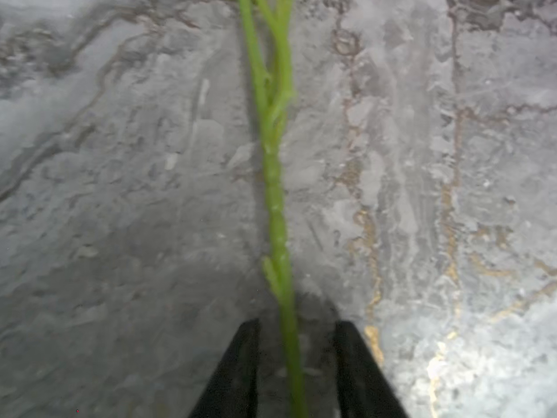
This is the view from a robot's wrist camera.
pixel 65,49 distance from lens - 114 millimetres
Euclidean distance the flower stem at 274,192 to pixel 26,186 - 88 millimetres
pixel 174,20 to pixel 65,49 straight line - 42 millimetres
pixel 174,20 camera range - 111 millimetres
